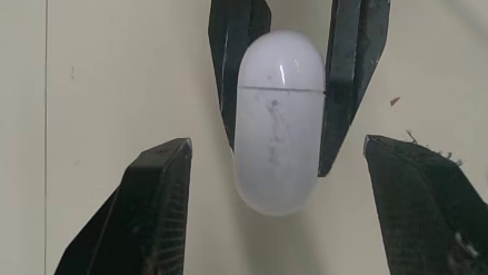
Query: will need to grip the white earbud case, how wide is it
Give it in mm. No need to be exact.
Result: 19 mm
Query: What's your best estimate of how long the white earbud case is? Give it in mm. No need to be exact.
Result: 43 mm
